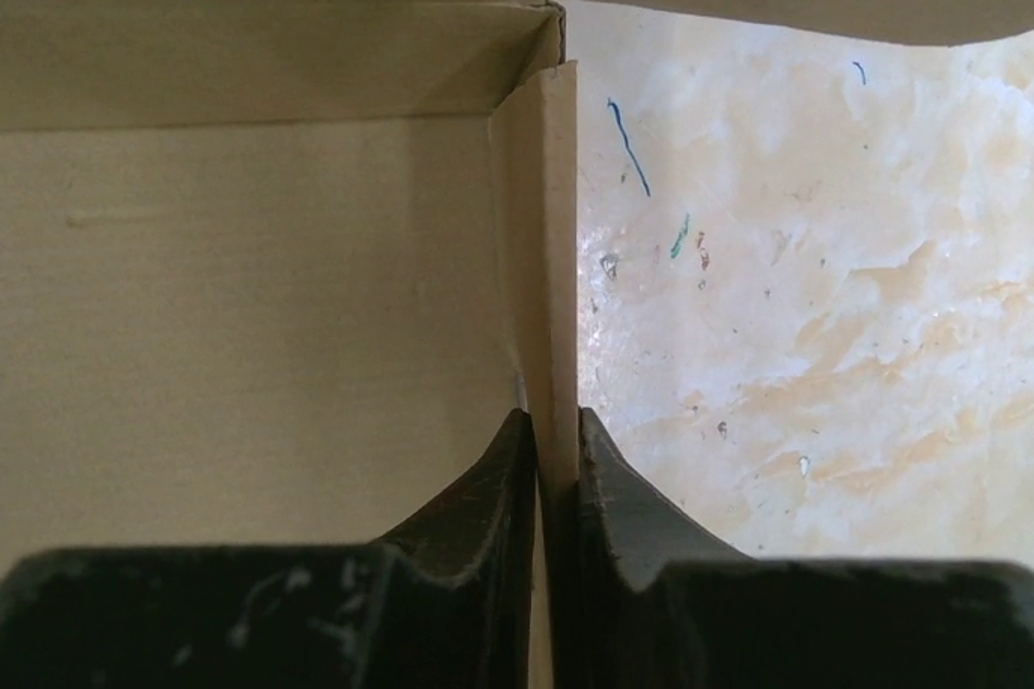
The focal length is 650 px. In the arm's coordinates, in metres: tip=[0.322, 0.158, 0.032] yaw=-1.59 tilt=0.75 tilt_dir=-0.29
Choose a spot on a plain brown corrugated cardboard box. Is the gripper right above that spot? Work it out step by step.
Plain brown corrugated cardboard box: pixel (258, 146)
Where the gripper would land: (542, 403)
Gap right in the picture ≈ -0.062 m
Gap up in the picture ≈ 0.061 m
Picture right, in the arm's axes = (cos(yaw), sin(yaw)) = (cos(-1.59), sin(-1.59)) = (-0.019, -1.000)
Picture up, in the arm's axes = (-sin(yaw), cos(yaw)) = (1.000, -0.019)
Move = gap right × picture right + gap up × picture up = -0.062 × (-0.019, -1.000) + 0.061 × (1.000, -0.019) = (0.062, 0.061) m
Goal = tip + move = (0.322, 0.158) + (0.062, 0.061) = (0.384, 0.219) m
Length of the move = √(0.062² + 0.061²) = 0.087 m
Lined up (within 0.02 m)? 0.087 ≥ 0.02, so no
